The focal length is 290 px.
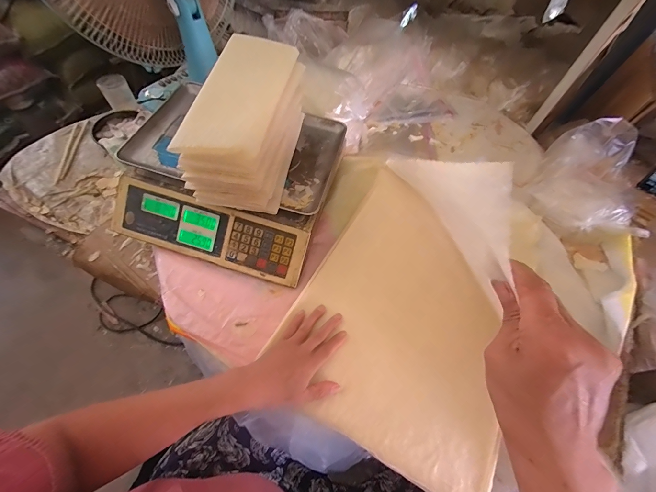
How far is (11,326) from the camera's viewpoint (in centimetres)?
94.8

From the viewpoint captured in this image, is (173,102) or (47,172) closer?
(173,102)

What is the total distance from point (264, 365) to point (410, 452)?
8.52 inches

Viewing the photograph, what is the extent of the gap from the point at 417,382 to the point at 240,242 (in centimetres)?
35.1

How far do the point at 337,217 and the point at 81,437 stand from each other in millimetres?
471

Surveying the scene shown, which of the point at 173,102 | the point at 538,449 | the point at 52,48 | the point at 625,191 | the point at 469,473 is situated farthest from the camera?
the point at 52,48

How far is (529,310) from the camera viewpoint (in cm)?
18.1

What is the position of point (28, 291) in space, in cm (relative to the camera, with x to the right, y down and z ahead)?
(-105.7, 16.0, 102.1)

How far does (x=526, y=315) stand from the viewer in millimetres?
180

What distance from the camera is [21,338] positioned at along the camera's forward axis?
929 mm

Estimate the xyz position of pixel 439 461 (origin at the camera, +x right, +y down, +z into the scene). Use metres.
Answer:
(0.142, 0.274, 0.368)

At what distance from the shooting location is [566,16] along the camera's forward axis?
93.3cm

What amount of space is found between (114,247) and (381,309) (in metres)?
0.529

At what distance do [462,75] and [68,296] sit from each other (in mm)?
1491

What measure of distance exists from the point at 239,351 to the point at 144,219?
27.8cm

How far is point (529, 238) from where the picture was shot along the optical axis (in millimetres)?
561

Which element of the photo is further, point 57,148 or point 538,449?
point 57,148

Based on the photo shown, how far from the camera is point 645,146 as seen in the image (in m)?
0.741

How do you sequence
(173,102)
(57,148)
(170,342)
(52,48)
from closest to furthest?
(173,102) < (57,148) < (170,342) < (52,48)

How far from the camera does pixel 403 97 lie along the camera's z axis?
0.928 meters

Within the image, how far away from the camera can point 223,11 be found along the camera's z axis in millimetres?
713

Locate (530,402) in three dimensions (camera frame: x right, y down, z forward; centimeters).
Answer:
(11.9, 9.2, 17.1)

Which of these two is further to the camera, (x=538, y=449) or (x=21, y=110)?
(x=21, y=110)
